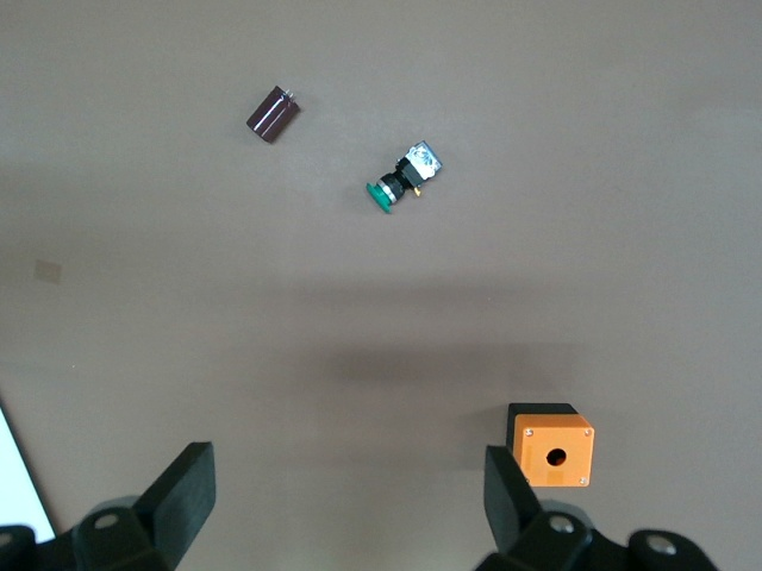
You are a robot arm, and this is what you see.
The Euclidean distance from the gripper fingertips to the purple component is 40.6 centimeters.
